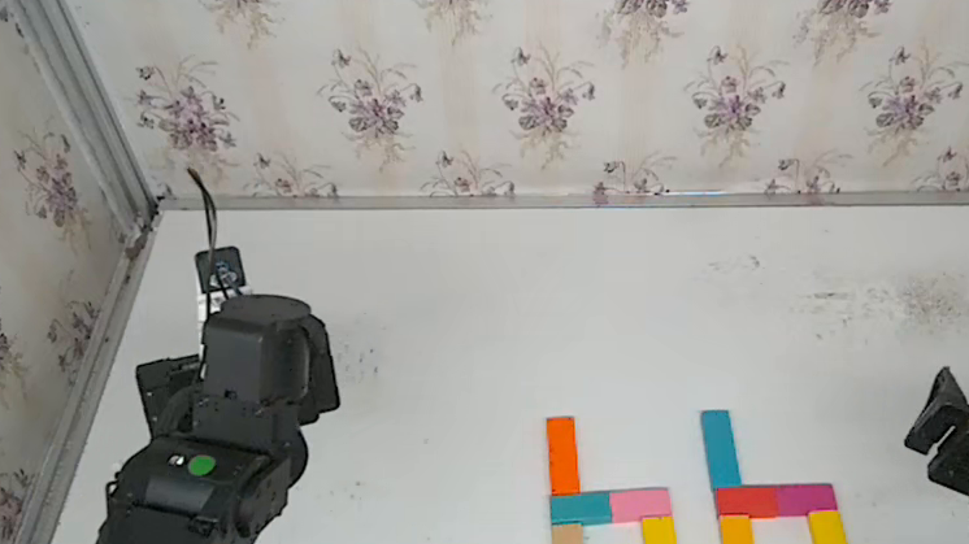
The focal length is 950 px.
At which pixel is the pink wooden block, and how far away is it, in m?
(631, 505), 0.948 m
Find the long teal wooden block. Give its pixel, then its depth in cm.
(725, 469), 96.4 cm
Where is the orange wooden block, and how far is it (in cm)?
(563, 465), 97.3 cm
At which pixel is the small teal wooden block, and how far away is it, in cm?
(587, 506), 95.0 cm
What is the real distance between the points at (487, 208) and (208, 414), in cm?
69.6
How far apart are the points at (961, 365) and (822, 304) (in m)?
0.17
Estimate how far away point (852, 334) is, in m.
1.11
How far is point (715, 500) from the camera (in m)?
0.96
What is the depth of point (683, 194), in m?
1.28
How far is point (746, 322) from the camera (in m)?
1.12
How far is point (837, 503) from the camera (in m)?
0.95
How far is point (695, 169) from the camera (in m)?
1.24
